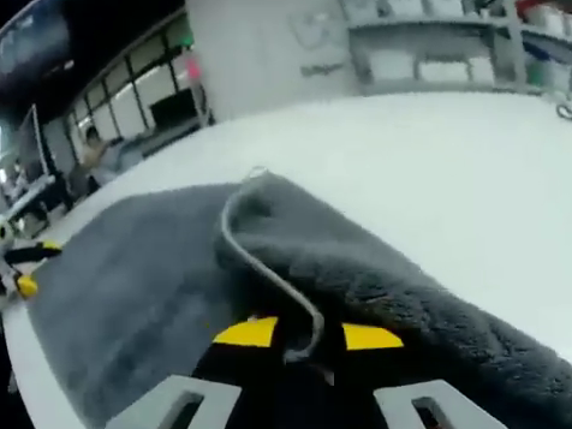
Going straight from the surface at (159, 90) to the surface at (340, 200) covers 450 centimeters.
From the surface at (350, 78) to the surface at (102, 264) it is 266 centimeters.
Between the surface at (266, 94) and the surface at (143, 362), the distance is 289 centimeters.
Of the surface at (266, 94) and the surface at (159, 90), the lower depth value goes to the surface at (266, 94).
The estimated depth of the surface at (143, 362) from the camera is 13 centimeters.
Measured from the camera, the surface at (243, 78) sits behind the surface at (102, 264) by 232 centimeters.
